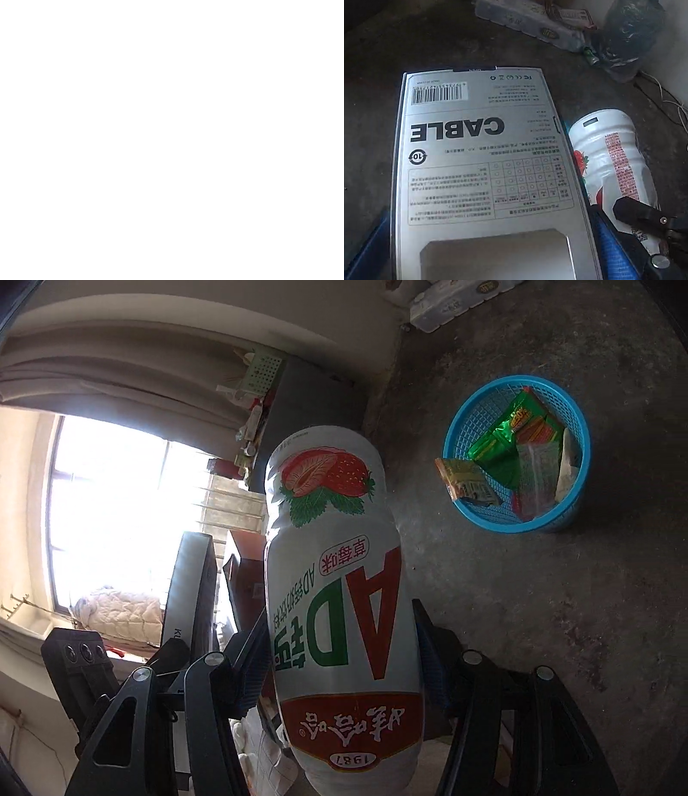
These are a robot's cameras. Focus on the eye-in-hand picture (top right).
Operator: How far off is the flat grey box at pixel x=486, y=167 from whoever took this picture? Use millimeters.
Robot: approximately 106 mm
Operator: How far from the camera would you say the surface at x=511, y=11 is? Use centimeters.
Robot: approximately 105.2 cm
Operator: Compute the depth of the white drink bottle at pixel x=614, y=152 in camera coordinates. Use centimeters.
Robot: approximately 21.1 cm
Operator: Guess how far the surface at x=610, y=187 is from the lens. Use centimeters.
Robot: approximately 20.0 cm
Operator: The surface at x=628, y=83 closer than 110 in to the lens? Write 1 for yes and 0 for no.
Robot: 1
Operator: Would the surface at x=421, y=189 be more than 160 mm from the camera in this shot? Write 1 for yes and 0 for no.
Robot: 0
